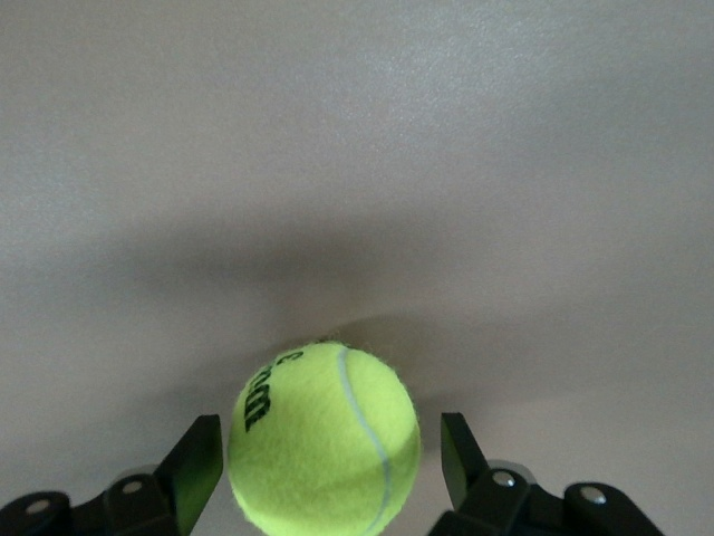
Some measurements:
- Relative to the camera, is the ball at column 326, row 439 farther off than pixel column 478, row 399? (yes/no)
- No.
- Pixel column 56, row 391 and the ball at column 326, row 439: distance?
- 13.1 centimetres.
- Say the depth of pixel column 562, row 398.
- 18.4 centimetres.
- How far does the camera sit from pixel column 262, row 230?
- 16.6 centimetres.
